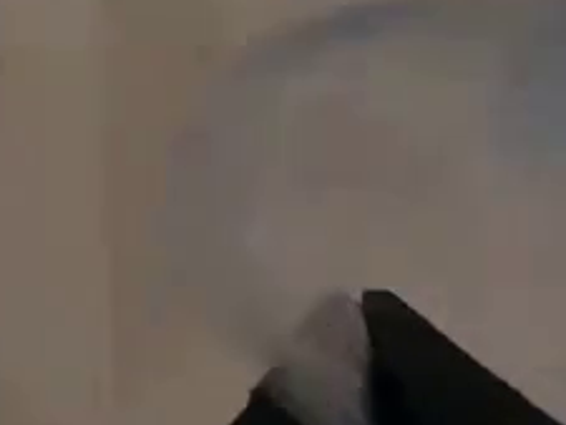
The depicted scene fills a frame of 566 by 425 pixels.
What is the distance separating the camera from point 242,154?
26.7 cm

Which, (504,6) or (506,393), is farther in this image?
(504,6)

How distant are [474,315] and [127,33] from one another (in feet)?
0.48

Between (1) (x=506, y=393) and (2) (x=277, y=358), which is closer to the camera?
(1) (x=506, y=393)

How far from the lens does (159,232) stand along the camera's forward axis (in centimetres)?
27.0

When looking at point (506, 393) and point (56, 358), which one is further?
point (56, 358)

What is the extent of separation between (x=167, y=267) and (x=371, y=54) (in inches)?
3.81

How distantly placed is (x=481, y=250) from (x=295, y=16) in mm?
97

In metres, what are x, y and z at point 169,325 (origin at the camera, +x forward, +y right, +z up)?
(0.271, -0.037, -0.037)

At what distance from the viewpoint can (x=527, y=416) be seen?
0.07 m

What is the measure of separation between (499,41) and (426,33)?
24mm

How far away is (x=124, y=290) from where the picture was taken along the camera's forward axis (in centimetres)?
27.1

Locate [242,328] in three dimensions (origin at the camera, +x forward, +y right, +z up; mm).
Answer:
(269, -13, -38)

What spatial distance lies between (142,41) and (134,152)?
0.04 metres

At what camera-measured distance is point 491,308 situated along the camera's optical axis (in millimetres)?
264

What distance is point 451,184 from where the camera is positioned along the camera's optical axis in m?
0.26

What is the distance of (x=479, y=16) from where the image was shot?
0.26 m

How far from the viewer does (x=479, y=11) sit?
0.856ft

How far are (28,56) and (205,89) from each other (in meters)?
0.06

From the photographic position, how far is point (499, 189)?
0.863 ft

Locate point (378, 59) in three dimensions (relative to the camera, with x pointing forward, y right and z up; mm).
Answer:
(263, 31, 50)
